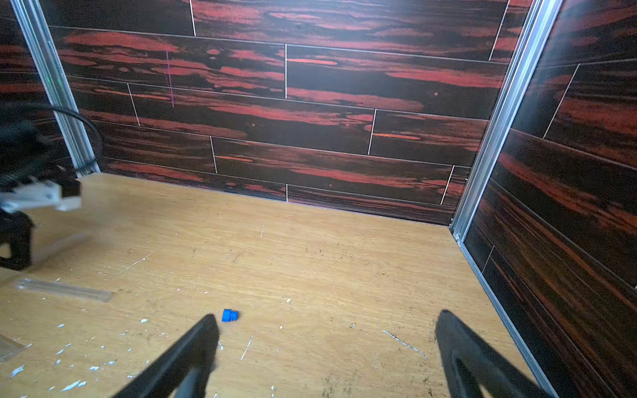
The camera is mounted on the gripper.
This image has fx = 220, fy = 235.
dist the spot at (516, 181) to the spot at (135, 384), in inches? 23.7 in
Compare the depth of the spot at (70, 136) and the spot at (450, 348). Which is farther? The spot at (70, 136)
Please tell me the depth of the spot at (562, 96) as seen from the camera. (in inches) 14.9 in
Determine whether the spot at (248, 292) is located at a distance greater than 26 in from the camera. No
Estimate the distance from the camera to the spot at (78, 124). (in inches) 27.3 in
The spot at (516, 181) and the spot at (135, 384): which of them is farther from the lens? The spot at (516, 181)
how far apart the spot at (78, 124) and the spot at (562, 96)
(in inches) 47.8 in
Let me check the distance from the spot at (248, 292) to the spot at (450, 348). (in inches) 13.9 in
